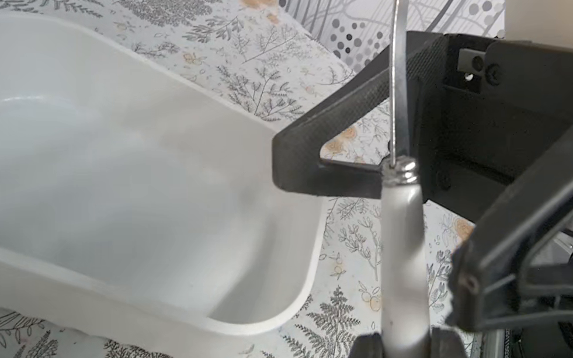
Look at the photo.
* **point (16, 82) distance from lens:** 33 centimeters
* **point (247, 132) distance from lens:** 34 centimeters
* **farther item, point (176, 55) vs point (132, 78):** point (176, 55)
